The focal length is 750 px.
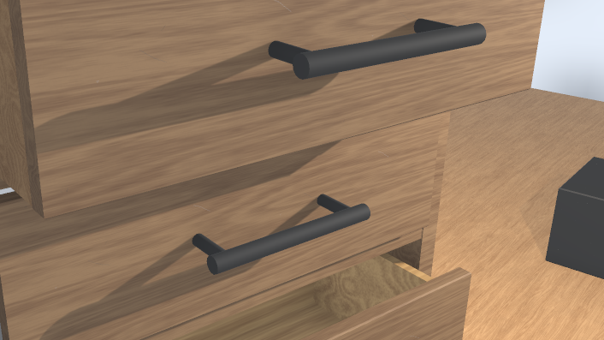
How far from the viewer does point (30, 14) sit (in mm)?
261

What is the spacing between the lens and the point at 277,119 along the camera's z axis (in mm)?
352

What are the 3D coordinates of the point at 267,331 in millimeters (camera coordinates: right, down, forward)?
(-31, 143, 656)

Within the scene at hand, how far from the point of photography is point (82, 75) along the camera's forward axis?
28.1 cm

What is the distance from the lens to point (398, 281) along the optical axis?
23.92 inches

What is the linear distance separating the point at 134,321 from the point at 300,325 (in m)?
0.267

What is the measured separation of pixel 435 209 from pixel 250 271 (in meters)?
0.194

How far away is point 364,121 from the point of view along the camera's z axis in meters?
0.393

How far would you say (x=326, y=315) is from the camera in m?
0.684

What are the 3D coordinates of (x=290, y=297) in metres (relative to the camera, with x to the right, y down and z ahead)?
(-0.011, 0.117, 0.682)

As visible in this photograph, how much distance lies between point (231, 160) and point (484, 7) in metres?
0.183

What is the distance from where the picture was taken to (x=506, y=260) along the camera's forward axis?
272.3cm

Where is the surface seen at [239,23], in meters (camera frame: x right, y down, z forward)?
(-0.027, -0.063, 0.321)

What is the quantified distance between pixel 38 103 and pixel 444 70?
0.234 m

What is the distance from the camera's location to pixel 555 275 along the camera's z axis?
2.639 meters

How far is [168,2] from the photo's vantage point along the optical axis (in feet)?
0.968
